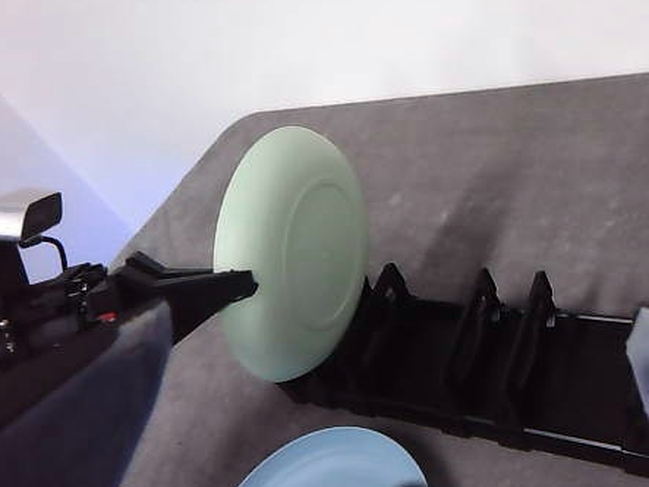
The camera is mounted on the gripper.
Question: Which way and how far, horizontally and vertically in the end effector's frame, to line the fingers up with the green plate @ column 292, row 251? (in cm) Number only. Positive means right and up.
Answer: [-8.0, -14.2]

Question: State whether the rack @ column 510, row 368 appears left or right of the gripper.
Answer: right

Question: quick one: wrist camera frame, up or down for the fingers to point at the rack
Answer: down

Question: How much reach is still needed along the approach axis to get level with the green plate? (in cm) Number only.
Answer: 31.1

